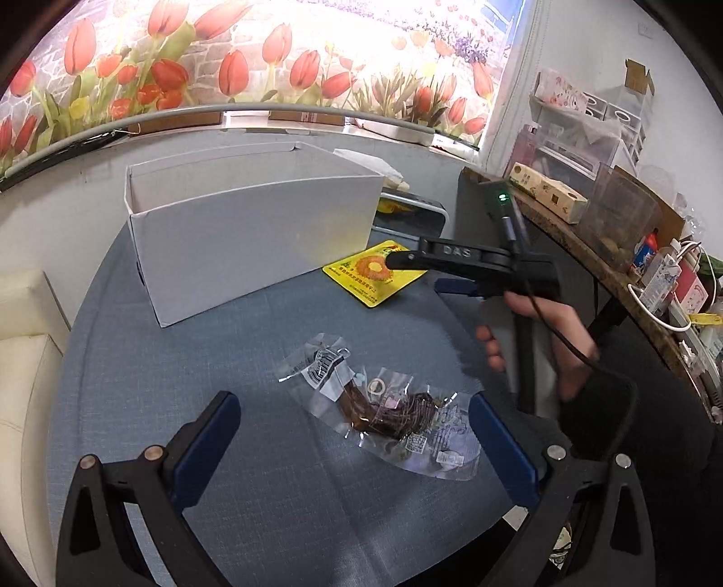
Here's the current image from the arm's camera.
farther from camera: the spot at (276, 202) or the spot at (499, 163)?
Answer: spot at (499, 163)
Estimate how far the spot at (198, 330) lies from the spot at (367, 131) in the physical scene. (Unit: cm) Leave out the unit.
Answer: 74.0
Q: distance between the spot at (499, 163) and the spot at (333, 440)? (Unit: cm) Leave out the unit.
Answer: 93.5
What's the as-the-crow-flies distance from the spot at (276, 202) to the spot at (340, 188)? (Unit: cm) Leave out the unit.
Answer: 7.8
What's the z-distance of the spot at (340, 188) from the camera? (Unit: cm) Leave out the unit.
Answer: 27.8
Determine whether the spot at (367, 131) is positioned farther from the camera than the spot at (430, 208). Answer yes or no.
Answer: Yes
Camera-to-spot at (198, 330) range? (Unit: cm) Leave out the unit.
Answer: 23.3
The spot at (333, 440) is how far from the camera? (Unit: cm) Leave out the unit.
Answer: 19.1
